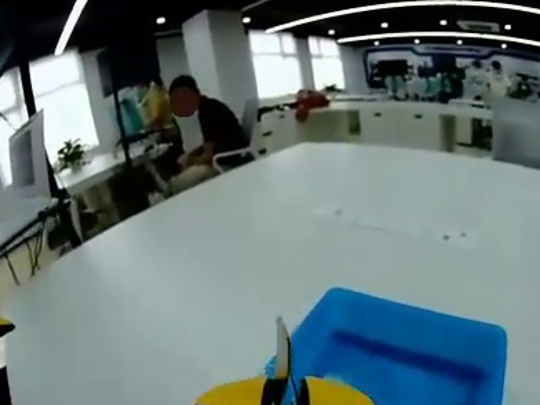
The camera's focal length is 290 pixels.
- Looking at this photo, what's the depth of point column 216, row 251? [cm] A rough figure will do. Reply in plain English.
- Point column 216, row 251 appears at a camera distance of 46 cm.
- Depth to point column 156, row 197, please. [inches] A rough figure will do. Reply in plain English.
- In camera coordinates, point column 156, row 197 has a depth of 95 in.
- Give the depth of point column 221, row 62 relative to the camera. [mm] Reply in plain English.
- The distance from the camera to point column 221, row 62 is 3773 mm.
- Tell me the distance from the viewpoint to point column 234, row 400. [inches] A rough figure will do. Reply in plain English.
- Measured from the camera, point column 234, row 400 is 3 in away.
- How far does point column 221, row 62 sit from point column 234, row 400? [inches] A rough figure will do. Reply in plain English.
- The segment joining point column 234, row 400 and point column 221, row 62 has a length of 169 in.
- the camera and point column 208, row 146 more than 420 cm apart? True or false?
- False.
